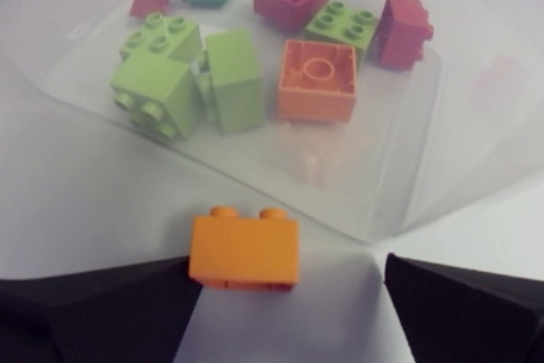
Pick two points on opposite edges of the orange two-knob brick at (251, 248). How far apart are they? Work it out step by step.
Actual size ≈ 3.1 cm
Edge pixels: (191, 248), (297, 248)
Apparent size = 297 - 191 = 106 px
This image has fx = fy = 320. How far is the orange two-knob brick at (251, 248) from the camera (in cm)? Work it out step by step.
Distance from the camera = focal length * actual size / apparent size = 320 * 3.1 / 106 = 9.4 cm
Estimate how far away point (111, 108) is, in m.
0.14
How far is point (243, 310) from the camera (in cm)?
11.0
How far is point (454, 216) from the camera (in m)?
0.13
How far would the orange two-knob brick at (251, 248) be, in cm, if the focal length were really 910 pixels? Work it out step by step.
Distance from the camera = focal length * actual size / apparent size = 910 * 3.1 / 106 = 26.6 cm
